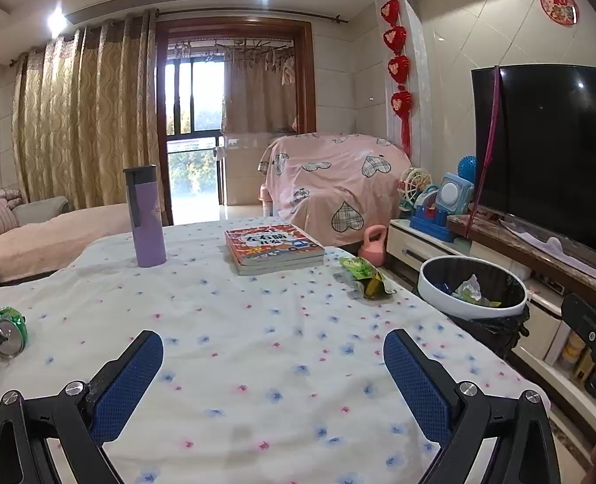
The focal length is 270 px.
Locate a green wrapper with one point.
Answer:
(365, 276)

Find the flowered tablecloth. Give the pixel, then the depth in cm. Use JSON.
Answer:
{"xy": [240, 361], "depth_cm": 25.6}

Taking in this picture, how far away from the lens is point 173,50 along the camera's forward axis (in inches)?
88.22

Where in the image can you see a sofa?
(24, 245)

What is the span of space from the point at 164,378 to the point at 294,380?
129mm

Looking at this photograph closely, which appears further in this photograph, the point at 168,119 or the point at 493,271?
the point at 168,119

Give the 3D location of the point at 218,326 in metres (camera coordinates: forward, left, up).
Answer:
(0.310, 0.096, -0.104)

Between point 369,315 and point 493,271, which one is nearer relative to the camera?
point 369,315

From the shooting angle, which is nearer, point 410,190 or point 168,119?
point 410,190

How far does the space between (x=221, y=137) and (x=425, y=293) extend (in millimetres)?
3706

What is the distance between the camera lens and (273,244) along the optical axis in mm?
522

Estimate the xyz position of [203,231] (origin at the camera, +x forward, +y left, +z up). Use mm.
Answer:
(685, 247, 28)

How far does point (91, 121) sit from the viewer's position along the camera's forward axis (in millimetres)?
1678

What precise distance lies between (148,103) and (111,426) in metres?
2.435

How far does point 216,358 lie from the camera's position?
257 millimetres

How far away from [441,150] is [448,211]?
1.790 ft

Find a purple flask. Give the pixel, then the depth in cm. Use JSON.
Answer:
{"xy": [146, 217], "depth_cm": 43.9}

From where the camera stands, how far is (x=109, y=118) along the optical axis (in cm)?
172.9

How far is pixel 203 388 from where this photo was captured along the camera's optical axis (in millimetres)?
215

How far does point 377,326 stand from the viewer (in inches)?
12.49

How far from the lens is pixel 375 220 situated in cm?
167.3
